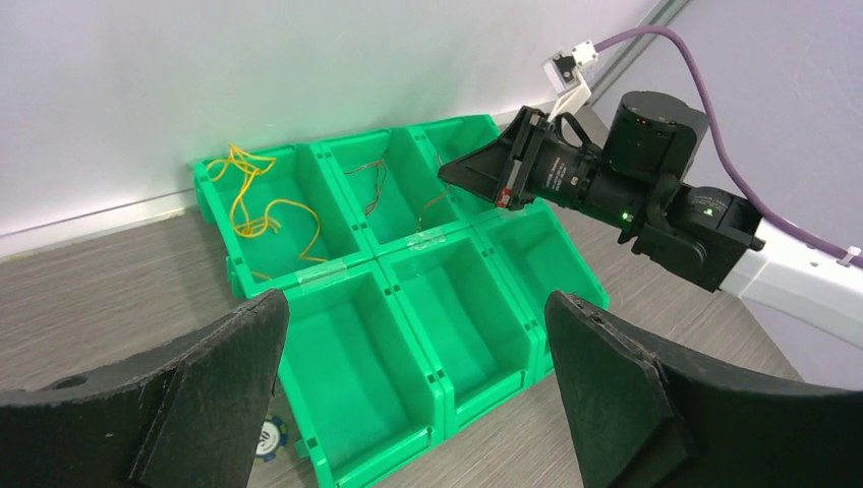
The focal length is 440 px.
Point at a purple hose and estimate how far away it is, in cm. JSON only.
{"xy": [810, 239], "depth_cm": 34.6}
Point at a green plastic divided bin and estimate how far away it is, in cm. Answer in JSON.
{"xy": [357, 376], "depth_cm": 44.5}
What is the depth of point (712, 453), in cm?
6.6
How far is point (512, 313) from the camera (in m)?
0.46
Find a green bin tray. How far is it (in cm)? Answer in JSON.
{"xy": [537, 259], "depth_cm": 57.8}
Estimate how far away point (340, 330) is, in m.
0.46
